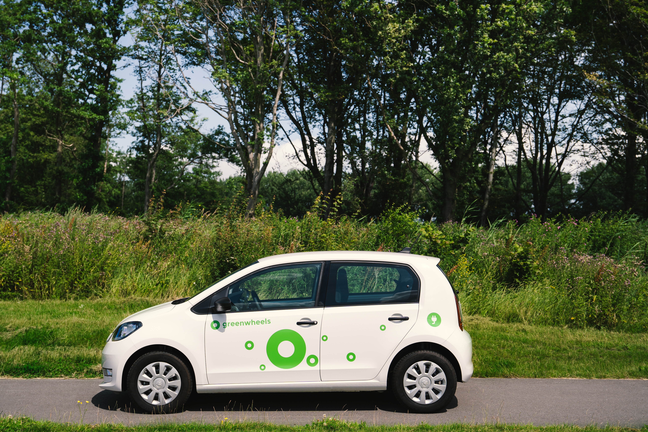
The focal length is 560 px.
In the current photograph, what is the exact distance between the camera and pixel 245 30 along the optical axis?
99.7 feet

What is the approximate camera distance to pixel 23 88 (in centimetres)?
4417

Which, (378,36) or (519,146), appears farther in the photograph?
(519,146)

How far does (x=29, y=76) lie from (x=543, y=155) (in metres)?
39.3

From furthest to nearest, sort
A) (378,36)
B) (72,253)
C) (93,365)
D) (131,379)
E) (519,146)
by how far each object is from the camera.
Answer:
1. (519,146)
2. (378,36)
3. (72,253)
4. (93,365)
5. (131,379)

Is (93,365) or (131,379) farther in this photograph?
(93,365)

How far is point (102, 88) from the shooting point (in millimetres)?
39245

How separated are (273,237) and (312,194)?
30.4 m

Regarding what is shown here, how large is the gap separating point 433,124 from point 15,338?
2313cm

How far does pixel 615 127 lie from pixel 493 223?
2405 centimetres

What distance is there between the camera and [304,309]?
6144mm

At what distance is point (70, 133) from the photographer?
54.5 m

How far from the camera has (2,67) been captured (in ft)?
133

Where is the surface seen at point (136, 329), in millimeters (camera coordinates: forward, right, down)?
(6076, -2070, 1256)

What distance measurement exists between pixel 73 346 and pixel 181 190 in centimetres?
4271

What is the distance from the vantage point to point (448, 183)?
29.1 metres

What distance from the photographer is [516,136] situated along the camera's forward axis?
135 feet

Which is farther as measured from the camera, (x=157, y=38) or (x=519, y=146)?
(x=519, y=146)

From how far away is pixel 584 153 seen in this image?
40.0 m

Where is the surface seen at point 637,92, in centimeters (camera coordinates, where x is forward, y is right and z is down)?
(2687, 1497, -588)

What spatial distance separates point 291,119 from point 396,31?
12.0 metres

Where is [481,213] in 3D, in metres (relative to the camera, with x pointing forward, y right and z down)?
(37.11, 10.43, -0.15)

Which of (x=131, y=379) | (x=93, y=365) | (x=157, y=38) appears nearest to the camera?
(x=131, y=379)
